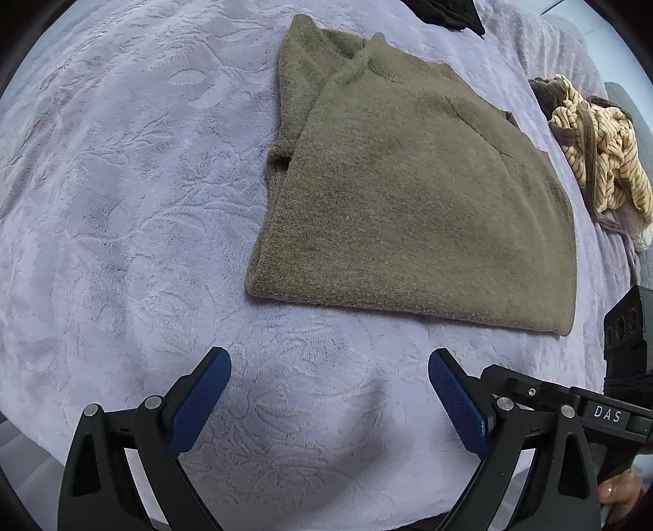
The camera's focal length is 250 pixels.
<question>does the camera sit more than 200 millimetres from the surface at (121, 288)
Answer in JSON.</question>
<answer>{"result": false}</answer>
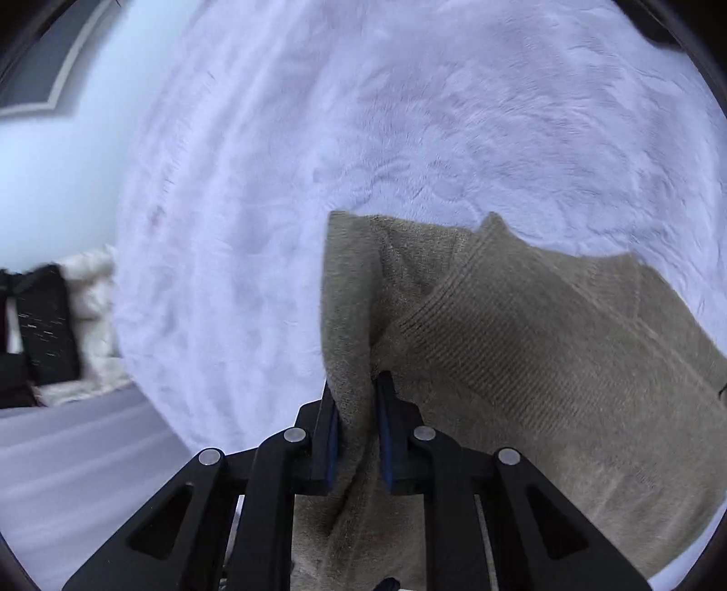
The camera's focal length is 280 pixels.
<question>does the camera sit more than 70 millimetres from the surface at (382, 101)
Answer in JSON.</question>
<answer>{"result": true}</answer>
